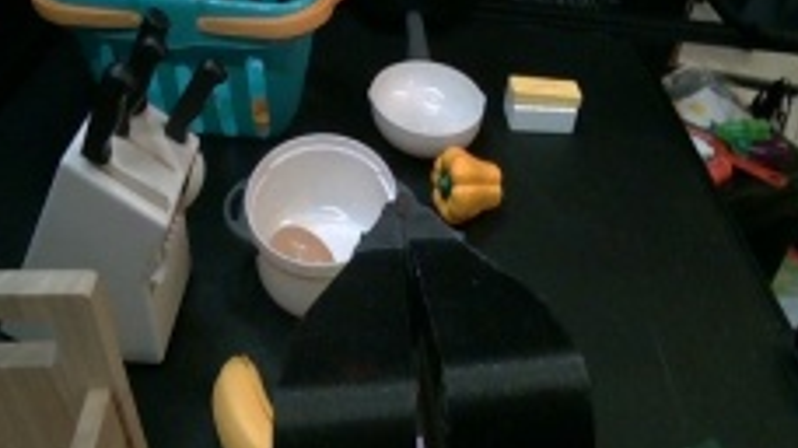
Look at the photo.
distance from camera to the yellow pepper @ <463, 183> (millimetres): 449
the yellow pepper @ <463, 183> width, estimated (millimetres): 56
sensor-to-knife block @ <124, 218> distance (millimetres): 296
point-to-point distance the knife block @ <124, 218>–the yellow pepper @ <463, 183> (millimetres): 255
